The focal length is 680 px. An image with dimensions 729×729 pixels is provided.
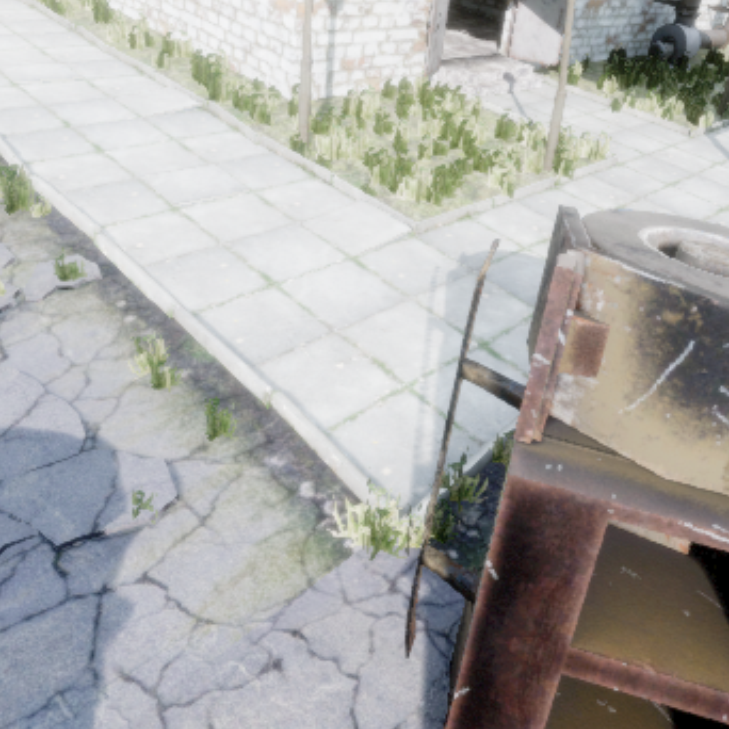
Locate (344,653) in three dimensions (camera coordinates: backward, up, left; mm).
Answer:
(-4356, -1612, 68)

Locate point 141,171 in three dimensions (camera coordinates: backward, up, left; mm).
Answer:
(-9150, 2560, 2836)

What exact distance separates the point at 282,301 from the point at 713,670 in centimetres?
528

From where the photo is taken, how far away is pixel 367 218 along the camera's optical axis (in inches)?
333

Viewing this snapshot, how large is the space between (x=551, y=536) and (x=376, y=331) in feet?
14.7

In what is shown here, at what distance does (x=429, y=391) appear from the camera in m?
6.14

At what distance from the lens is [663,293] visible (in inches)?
86.7

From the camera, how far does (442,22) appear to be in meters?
12.7

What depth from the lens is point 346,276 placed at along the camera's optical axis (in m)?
7.52

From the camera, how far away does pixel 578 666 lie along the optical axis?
261 cm

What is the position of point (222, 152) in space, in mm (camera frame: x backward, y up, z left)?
(-9867, 3082, 1994)

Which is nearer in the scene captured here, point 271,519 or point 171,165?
point 271,519

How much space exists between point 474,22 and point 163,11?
835cm

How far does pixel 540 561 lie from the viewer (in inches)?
97.0

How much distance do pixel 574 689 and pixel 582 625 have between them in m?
0.79

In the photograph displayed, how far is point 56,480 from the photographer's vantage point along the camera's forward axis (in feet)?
17.2

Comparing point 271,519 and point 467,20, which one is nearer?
point 271,519

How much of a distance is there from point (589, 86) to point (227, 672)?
14886mm

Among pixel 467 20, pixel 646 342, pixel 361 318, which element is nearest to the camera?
pixel 646 342

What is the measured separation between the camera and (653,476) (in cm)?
241

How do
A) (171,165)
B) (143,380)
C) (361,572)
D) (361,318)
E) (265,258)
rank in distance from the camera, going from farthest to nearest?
(171,165)
(265,258)
(361,318)
(143,380)
(361,572)

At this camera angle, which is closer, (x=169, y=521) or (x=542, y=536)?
(x=542, y=536)

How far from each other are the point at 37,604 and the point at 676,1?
20.8 m
